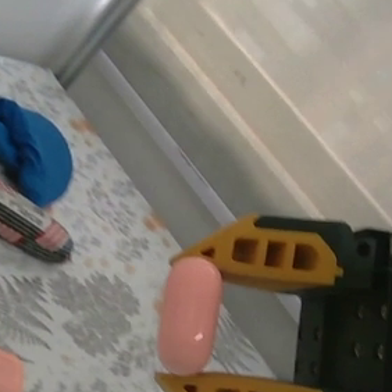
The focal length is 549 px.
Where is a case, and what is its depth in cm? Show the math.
Pixel: (189, 314)
Opposite edges: (177, 372), (199, 258)
Apparent span = sqrt((199 - 177)^2 + (372 - 258)^2) = 116 px
True span ≈ 4.3 cm
Depth = focal length * true span / apparent span = 549 * 4.3 / 116 = 20.4 cm
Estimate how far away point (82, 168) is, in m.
0.792
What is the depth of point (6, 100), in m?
0.625
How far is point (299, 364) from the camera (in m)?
0.262
